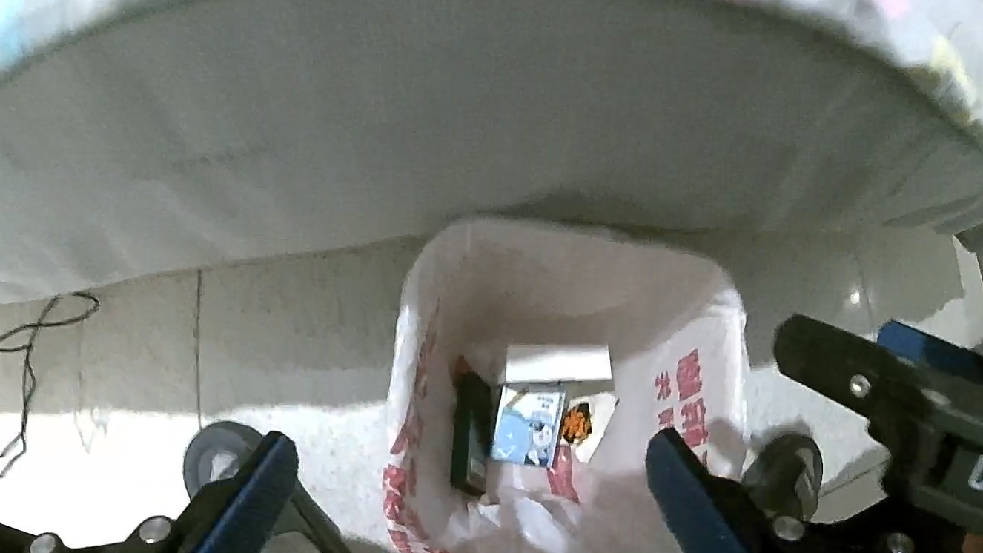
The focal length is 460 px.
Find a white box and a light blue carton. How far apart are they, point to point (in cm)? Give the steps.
White box: pixel (558, 362), depth ≈ 39.7 cm
Light blue carton: pixel (528, 425), depth ≈ 42.7 cm
Offset in the image plane ≈ 6.9 cm
Depth offset = 42.7 - 39.7 = 3.0 cm
Distance = √(offset in the image plane² + depth offset²) = √(6.9² + 3.0²) = 7.5 cm
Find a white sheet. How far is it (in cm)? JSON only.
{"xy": [402, 107], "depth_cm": 14.6}
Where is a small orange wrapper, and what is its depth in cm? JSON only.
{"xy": [578, 422], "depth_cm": 44.4}
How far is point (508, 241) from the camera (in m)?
0.29
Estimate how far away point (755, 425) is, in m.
0.48
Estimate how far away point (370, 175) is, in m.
0.20
